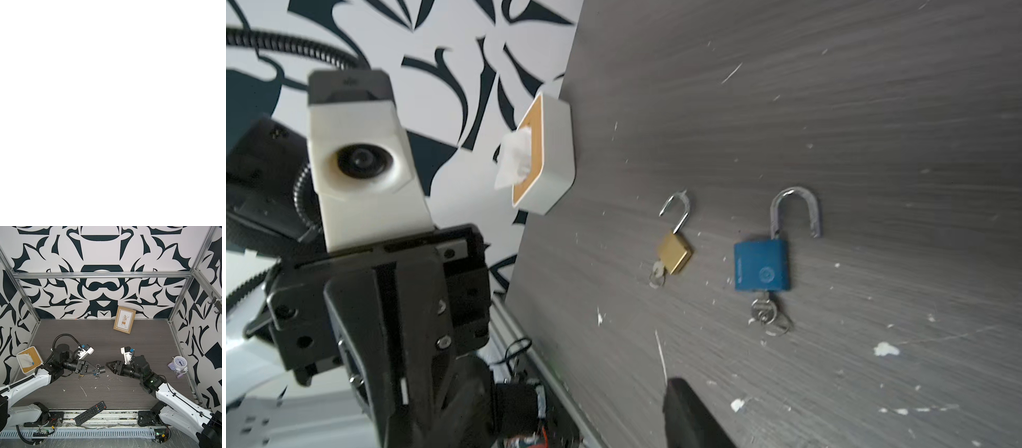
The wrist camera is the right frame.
Should the jaws be shifted right to match up with the cylinder at pixel <516, 407>?
a) Yes b) No
Answer: b
Fingertips to the open blue padlock at pixel <763, 266>, what's the distance?
a) 90.7cm b) 43.7cm c) 10.2cm d) 21.1cm
Answer: d
Am I supposed to move up or down in my camera frame to point at the cylinder at pixel <516, 407>?
a) up b) down
Answer: b
how much further forward from the fingertips to the cylinder at pixel <516, 407>
a) 14.5cm b) 22.5cm
Answer: b
Would a 50cm advance of the TCP along its approach vector fall short of the open brass padlock at pixel <673, 253>?
a) Yes b) No
Answer: b
Work out how far left or right the open brass padlock at pixel <673, 253> is from the claw.
a) left by 9.6cm b) right by 9.6cm
Answer: b
